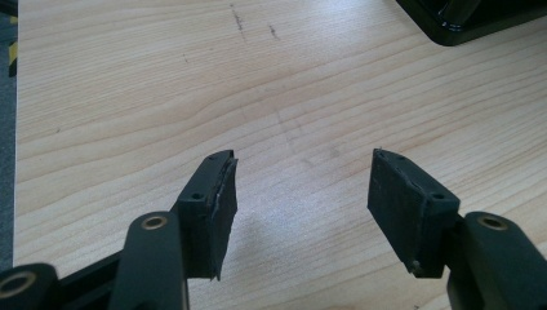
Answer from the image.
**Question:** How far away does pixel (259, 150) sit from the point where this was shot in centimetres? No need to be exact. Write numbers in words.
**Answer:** Sixteen centimetres.

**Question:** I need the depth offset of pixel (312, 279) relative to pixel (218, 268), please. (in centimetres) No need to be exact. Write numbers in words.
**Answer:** Five centimetres.

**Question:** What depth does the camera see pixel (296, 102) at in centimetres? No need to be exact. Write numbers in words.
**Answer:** Seventeen centimetres.

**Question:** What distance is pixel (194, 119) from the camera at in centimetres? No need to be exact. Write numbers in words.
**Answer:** Seventeen centimetres.

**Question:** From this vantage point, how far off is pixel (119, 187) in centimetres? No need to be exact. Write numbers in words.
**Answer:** Fifteen centimetres.

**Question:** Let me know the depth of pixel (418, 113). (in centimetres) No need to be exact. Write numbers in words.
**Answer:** Seventeen centimetres.

